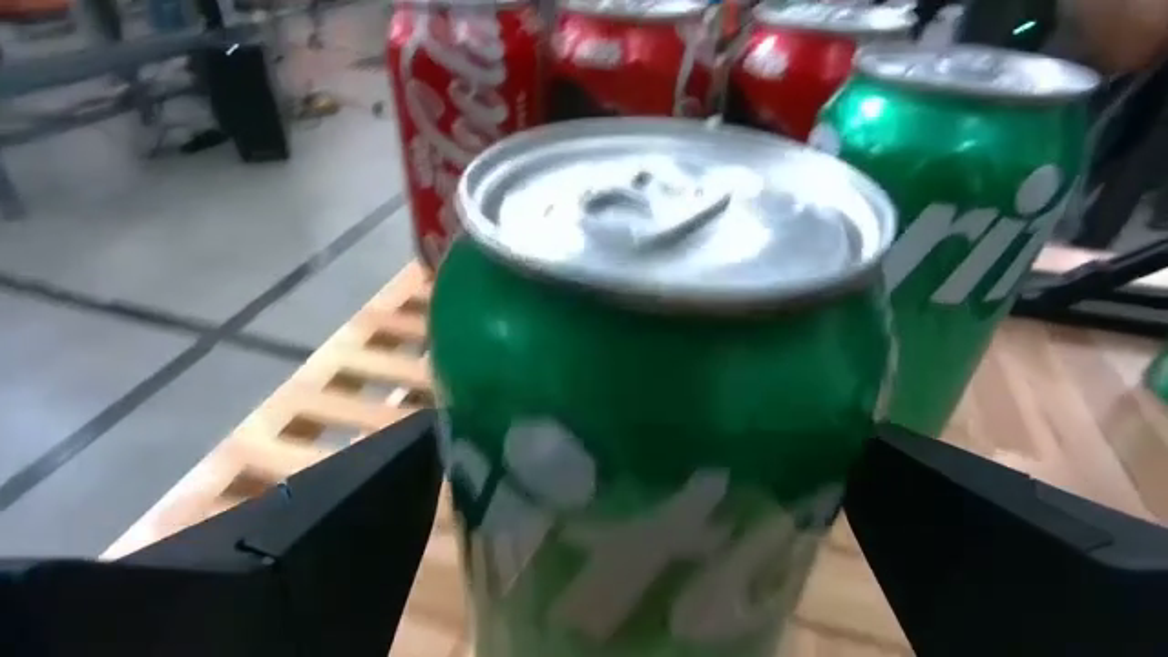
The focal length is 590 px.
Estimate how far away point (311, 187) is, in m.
2.802
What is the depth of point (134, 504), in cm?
133.7
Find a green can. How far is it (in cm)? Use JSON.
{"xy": [659, 307], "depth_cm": 6.7}
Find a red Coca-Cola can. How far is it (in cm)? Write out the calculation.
Position in the image: (630, 62)
Opposite edges: (550, 60), (712, 60)
Size in pixels = 712 - 550 = 162 px
Actual size ≈ 5.9 cm
Distance = focal length * actual size / size in pixels = 590 * 5.9 / 162 = 21.5 cm
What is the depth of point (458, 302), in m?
0.077
